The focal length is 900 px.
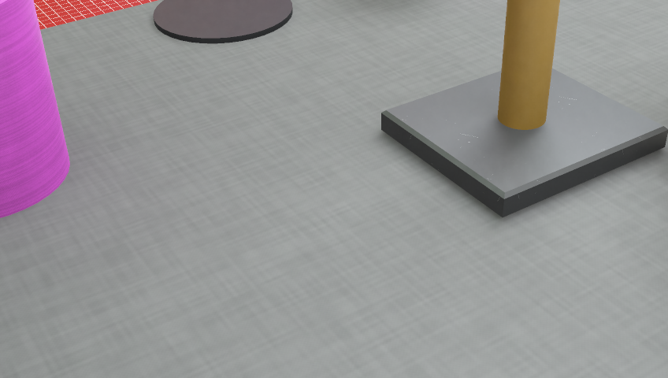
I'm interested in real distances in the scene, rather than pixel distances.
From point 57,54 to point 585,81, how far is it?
35.1 cm

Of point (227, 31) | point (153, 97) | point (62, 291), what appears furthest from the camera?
point (227, 31)

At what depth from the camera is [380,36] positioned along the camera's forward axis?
0.626m

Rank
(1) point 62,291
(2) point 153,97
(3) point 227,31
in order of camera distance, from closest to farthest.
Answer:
(1) point 62,291 < (2) point 153,97 < (3) point 227,31

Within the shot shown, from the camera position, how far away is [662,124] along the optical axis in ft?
1.696

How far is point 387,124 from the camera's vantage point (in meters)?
0.509

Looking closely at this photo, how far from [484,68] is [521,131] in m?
0.107

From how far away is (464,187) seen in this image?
1.518ft

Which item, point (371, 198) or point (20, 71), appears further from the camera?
point (371, 198)

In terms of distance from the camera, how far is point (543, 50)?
0.462m

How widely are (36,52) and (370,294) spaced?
0.670 ft

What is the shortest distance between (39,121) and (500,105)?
9.50 inches

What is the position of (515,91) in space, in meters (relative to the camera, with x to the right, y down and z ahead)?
(0.096, -0.051, 0.476)

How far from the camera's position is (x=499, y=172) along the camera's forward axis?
1.484ft

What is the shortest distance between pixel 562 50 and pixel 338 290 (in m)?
0.282

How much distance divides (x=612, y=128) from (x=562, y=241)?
3.54 inches

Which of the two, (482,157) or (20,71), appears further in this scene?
(482,157)

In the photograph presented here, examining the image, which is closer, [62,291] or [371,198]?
[62,291]

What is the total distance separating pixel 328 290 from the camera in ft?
1.326

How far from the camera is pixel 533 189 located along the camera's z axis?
0.446 meters

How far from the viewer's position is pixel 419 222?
1.459ft

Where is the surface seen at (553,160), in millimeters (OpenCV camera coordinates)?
(112, -15, 461)

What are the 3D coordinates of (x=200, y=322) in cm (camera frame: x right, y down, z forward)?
(-5.8, 5.8, 38.9)
